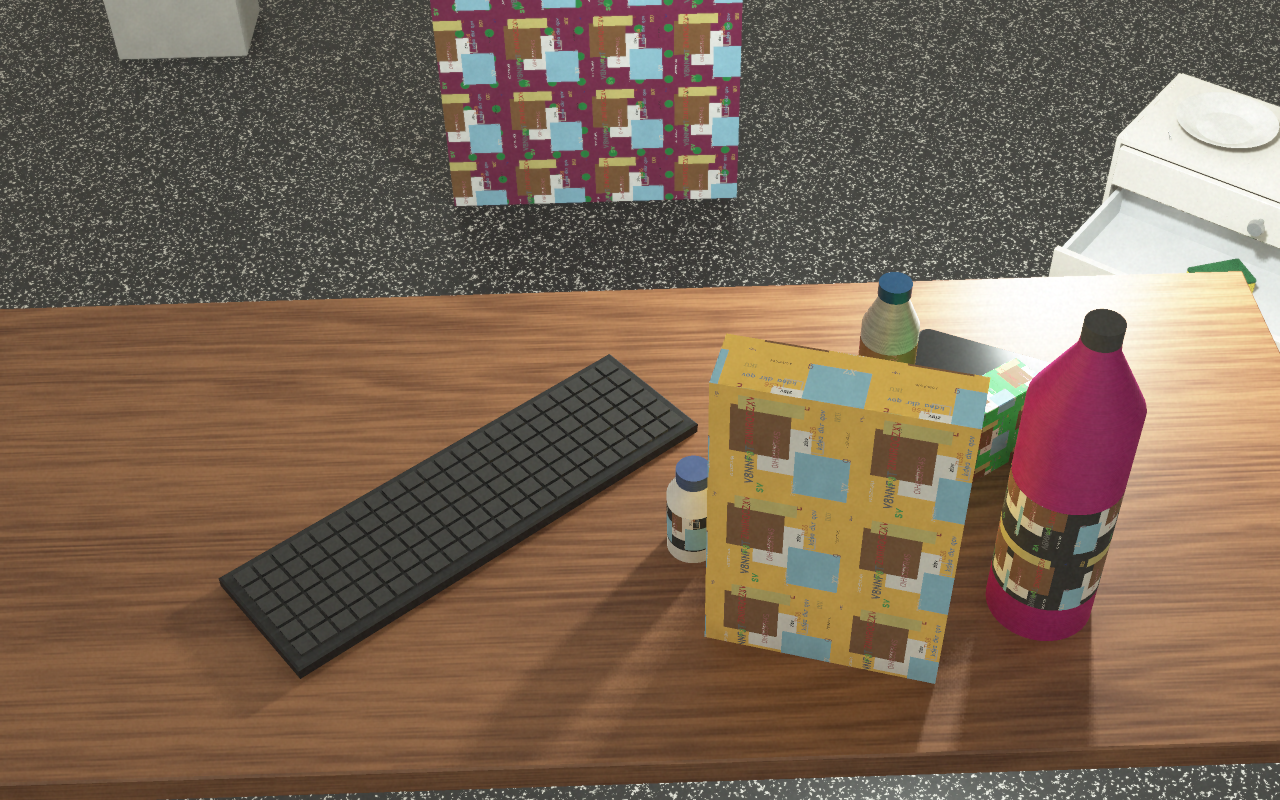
Input: Depth check: is the box at (837, 503) in front of the keyboard at (452, 513) from the camera's point of view?
A. No
B. Yes
Output: B.
Input: how far apart the keyboard at (452, 513) and the bottle at (1066, 484)
A. 2.8 feet
B. 1.7 feet
C. 1.1 feet
Output: B.
Input: From this vantage point, how far off is the bottle at (1066, 484)?
A. 3.9 feet
B. 1.9 feet
Output: A.
Input: Tell me the distance between the spot at (1103, 535) and the box at (837, 503).
A. 0.5 feet
B. 0.7 feet
C. 1.6 feet
D. 1.1 feet
Output: B.
Input: what is distance of the spot at (1070, 576) to the camera
A. 9.2 feet
B. 4.2 feet
C. 20.1 feet
D. 43.9 feet
Output: B.
Input: What is the distance between the camera and the spot at (229, 347)?
A. 8.0 feet
B. 12.0 feet
C. 3.5 feet
D. 5.3 feet
Output: D.
Input: Give me the range from the camera to the spot at (190, 162).
A. 11.2 feet
B. 20.7 feet
Output: A.
